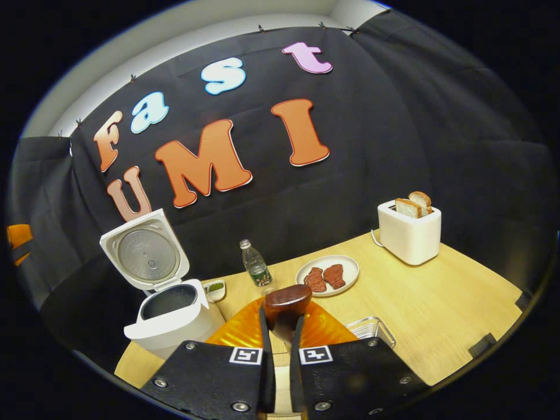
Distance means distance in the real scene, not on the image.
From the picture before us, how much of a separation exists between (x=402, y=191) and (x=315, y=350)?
2.902 feet

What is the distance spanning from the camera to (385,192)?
0.735m

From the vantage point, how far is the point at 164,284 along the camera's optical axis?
18.32 inches

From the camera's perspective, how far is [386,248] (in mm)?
592

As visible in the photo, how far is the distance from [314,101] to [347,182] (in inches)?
15.99

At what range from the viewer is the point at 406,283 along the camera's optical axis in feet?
1.257

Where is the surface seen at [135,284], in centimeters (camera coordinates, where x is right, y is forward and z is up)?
(-45.3, 40.8, -26.0)

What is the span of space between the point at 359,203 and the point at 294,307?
0.736 metres

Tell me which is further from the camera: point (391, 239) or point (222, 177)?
point (222, 177)

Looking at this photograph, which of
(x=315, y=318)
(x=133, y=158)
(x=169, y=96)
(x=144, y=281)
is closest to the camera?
(x=315, y=318)

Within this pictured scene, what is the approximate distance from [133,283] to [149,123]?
75.4cm

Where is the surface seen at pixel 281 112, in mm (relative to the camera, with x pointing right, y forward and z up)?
(7, 647, 433)

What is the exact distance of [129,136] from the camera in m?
0.620

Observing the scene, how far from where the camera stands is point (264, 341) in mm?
73

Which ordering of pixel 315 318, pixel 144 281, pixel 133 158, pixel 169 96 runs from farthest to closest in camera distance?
pixel 133 158
pixel 169 96
pixel 144 281
pixel 315 318

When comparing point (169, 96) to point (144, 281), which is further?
point (169, 96)

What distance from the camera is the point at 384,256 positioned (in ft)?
1.807

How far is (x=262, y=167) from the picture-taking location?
705 mm

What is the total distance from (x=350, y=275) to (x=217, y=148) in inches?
27.61

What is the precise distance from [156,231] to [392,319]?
25.64 inches

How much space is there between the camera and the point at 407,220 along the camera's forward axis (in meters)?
0.412

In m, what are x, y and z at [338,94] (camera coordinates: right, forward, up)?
(0.248, 0.620, 0.555)

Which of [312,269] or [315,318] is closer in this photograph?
[315,318]
